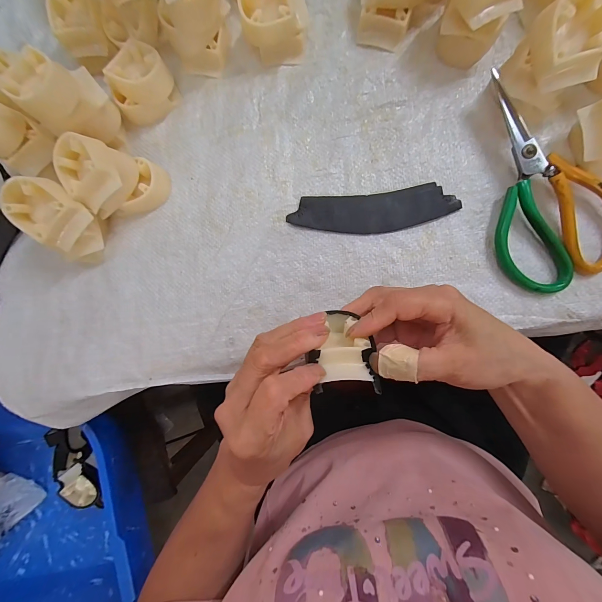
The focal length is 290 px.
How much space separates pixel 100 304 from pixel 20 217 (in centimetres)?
9.8

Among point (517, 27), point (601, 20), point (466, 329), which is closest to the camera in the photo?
point (466, 329)

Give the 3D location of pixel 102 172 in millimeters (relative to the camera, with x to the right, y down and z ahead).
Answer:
(-175, -113, 254)

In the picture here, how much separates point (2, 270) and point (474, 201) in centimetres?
49.3

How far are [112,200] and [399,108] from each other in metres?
0.29

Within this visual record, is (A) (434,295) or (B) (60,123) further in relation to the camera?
(B) (60,123)

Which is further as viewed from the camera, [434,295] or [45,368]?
[45,368]

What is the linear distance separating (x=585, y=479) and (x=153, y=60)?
19.73 inches

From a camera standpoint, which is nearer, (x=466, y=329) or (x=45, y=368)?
(x=466, y=329)

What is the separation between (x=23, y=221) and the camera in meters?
0.26

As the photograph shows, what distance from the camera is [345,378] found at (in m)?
0.19

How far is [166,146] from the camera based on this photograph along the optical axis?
1.008 ft

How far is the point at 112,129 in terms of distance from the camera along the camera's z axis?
29.1cm

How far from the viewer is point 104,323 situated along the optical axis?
29.7 centimetres

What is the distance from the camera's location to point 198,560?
222mm

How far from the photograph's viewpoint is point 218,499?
22.2cm

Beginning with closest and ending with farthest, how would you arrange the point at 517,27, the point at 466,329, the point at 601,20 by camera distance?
1. the point at 466,329
2. the point at 601,20
3. the point at 517,27

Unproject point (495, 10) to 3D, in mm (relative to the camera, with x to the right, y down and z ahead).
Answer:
(161, -239, 238)

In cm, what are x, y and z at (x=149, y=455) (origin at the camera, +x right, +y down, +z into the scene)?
(-29.5, 30.1, 56.2)

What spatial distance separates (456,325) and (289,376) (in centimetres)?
11.0

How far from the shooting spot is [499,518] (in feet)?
0.65

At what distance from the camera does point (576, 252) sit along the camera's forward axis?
0.25 meters

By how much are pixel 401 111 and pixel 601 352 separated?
109.2 cm
